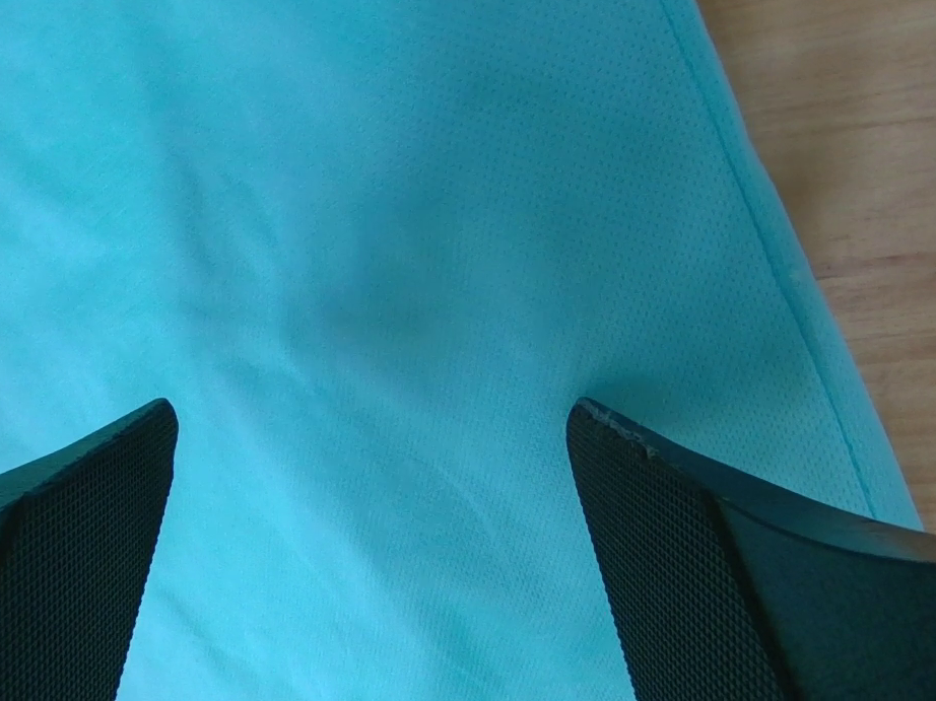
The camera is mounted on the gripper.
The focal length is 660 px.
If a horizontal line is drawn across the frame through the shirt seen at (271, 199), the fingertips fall below it.
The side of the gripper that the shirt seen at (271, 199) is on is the left.
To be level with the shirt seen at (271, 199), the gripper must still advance 4.8 centimeters.
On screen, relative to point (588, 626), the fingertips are higher.
